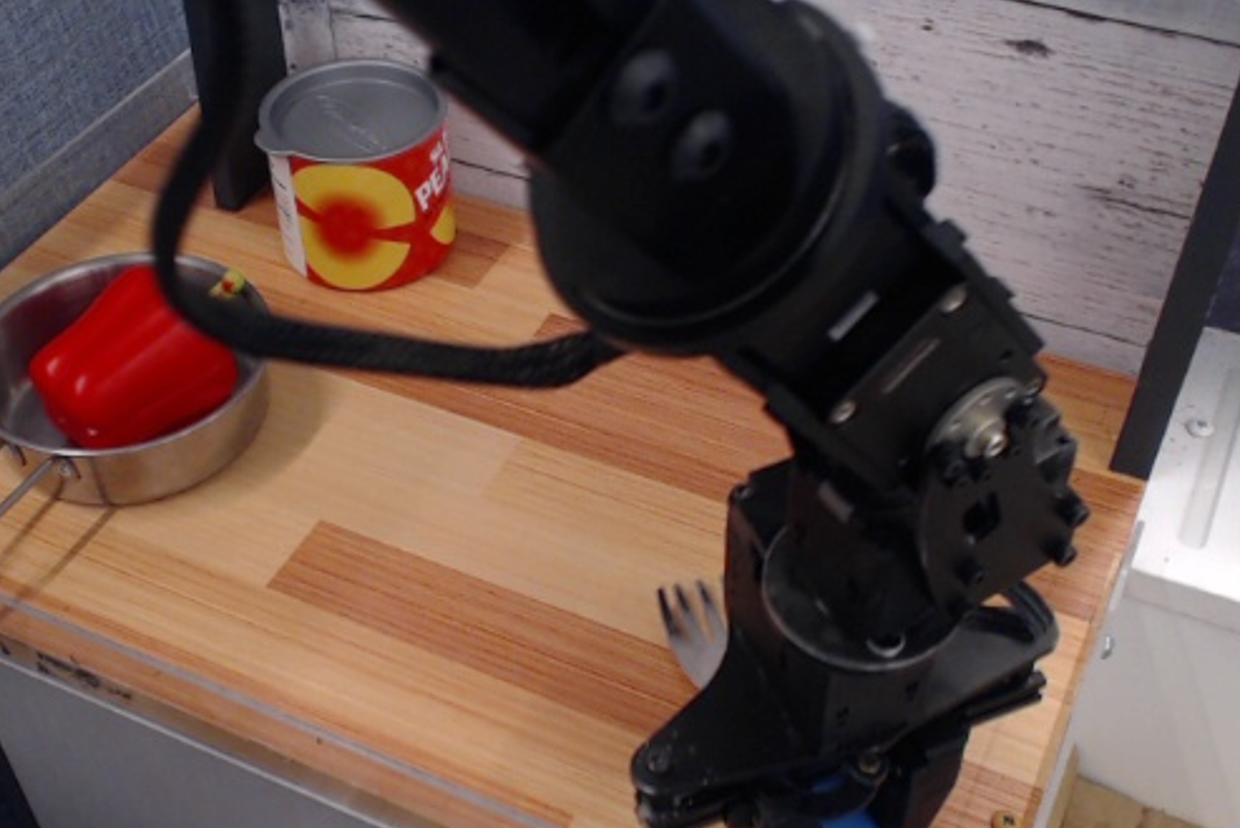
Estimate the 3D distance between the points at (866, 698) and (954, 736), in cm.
4.2
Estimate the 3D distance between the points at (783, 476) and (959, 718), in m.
0.078
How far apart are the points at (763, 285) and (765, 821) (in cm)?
18.3
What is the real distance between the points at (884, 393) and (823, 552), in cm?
7.4
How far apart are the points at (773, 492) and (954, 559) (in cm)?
6.2
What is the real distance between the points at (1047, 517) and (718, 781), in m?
0.094
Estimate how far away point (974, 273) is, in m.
0.216
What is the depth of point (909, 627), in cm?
29.7
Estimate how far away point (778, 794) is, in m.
0.342
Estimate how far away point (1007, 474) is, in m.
0.257
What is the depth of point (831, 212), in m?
0.186
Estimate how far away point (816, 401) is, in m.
0.226
